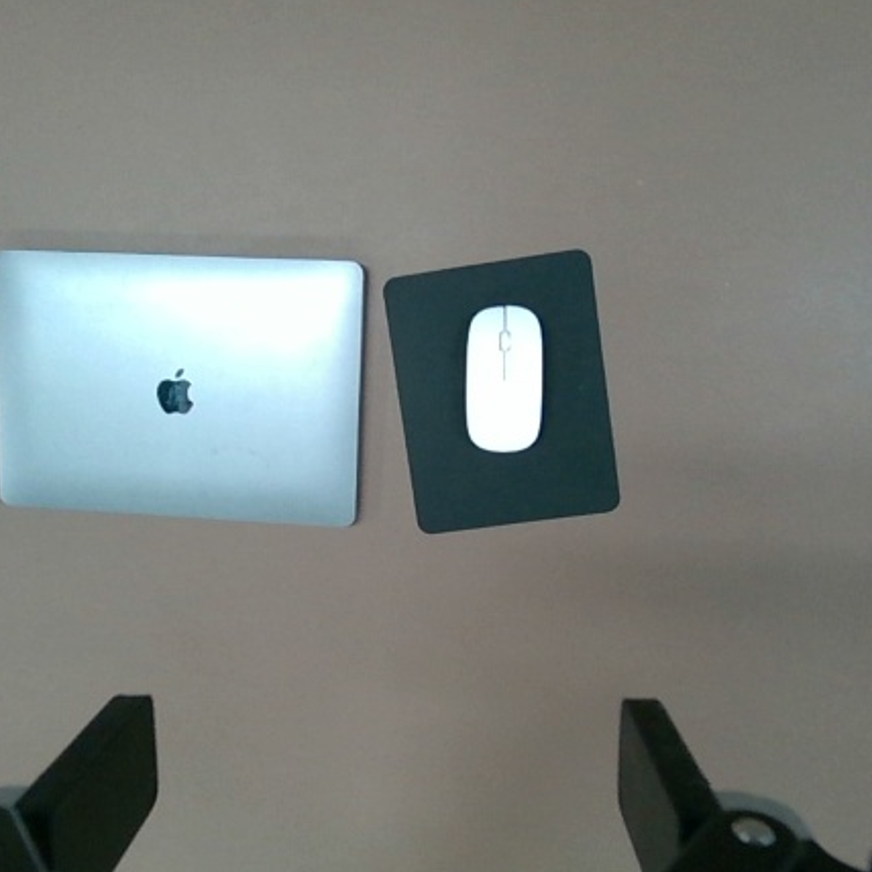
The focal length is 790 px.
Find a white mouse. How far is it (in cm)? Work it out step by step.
Position in the image: (504, 345)
Opposite edges: (505, 306), (505, 451)
Span in pixels = 451 - 306 = 145 px
Physical span: about 11.2 cm
Depth = focal length * physical span / span in pixels = 790 * 11.2 / 145 = 61.0 cm
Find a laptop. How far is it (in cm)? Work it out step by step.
Position in the image: (174, 386)
Opposite edges: (172, 514), (180, 257)
Span in pixels = sqrt((180 - 172)^2 + (514 - 257)^2) = 257 px
Physical span: about 20.8 cm
Depth = focal length * physical span / span in pixels = 790 * 20.8 / 257 = 63.9 cm
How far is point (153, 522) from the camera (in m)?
0.661
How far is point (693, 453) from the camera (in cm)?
62.6
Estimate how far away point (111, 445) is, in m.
0.648
